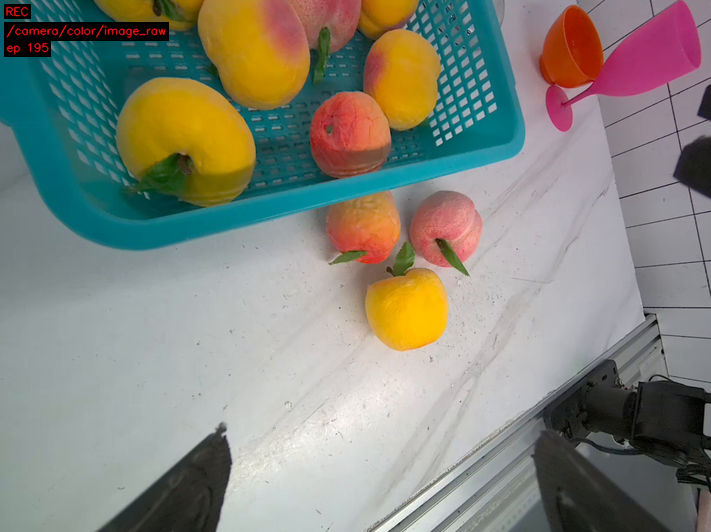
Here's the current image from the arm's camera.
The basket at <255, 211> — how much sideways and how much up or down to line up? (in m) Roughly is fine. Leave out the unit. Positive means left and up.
+0.07, +0.04

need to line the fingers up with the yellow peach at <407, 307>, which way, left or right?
right

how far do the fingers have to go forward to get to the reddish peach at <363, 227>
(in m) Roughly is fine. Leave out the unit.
0.17

